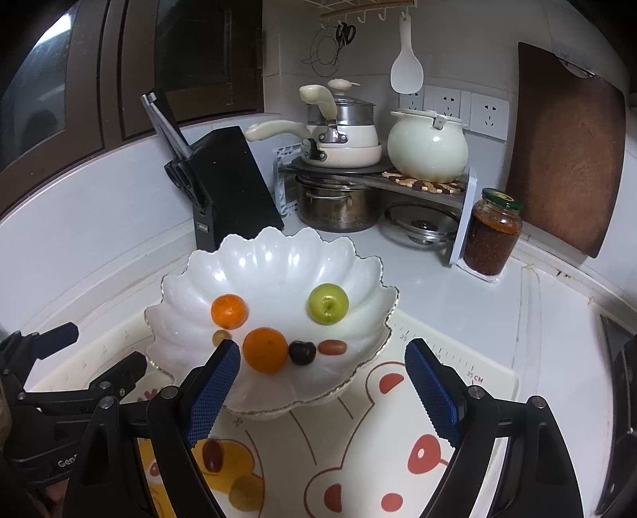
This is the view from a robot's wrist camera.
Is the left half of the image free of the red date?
no
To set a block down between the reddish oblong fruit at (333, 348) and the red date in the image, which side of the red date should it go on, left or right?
right
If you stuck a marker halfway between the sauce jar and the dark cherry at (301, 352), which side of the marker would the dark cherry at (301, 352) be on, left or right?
left
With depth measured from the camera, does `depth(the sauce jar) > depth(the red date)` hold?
yes
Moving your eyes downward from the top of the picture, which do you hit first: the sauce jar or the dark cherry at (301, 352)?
the sauce jar
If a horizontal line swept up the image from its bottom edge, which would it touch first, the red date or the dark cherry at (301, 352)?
the red date
